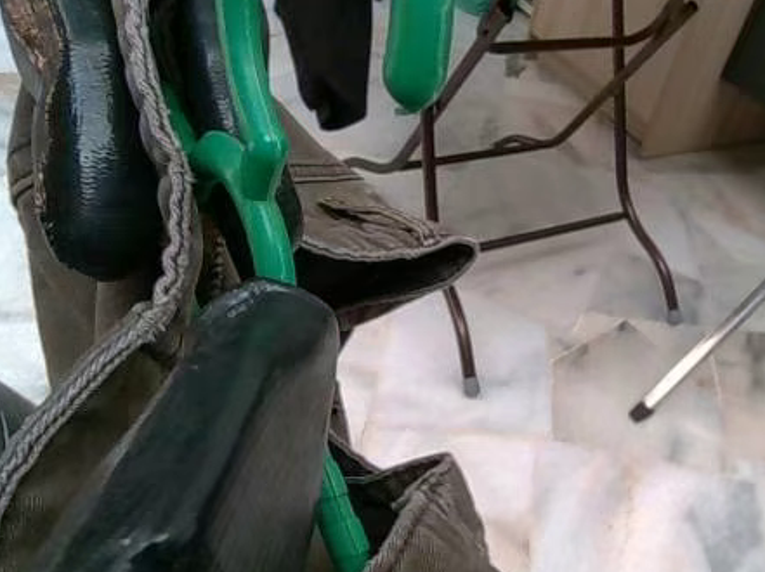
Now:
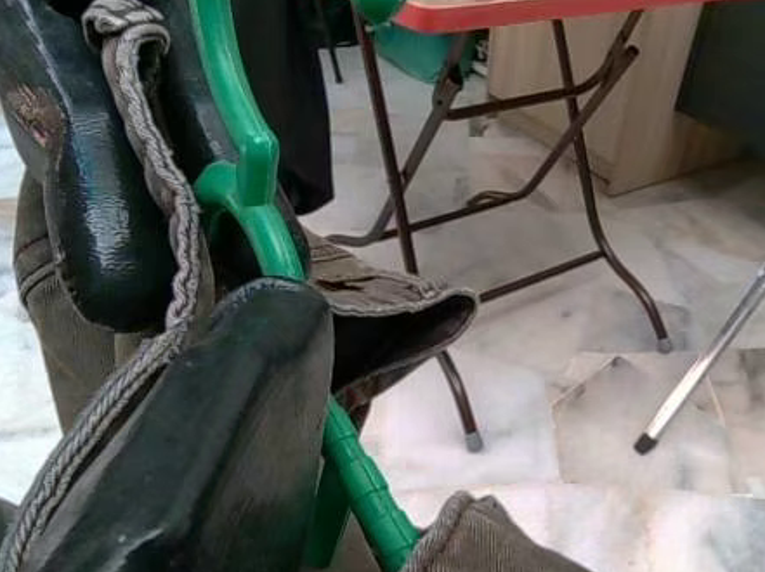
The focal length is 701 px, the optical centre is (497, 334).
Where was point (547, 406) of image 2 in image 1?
[548, 361]
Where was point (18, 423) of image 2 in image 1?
[15, 305]
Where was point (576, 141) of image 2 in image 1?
[617, 95]
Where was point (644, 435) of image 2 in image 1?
[641, 404]
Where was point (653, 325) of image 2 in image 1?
[665, 294]
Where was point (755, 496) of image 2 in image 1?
[742, 478]
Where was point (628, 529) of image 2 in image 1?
[612, 493]
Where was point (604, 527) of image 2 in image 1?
[589, 489]
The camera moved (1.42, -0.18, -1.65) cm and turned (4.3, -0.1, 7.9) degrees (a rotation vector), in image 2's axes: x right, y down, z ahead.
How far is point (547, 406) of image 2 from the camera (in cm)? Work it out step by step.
Match in image 1: (548, 361)
Lens distortion: small
Without the rotation = (548, 361) rotated by (-4.3, 0.1, -7.9) degrees = (556, 406)
Disparity in x = 556 − 547 = 9 px, too small to triangulate
Estimated depth ≈ 118.0 cm
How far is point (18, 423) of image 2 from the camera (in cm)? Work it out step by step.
Match in image 1: (15, 305)
Lens distortion: too large to triangulate
Estimated depth ≈ 103.2 cm
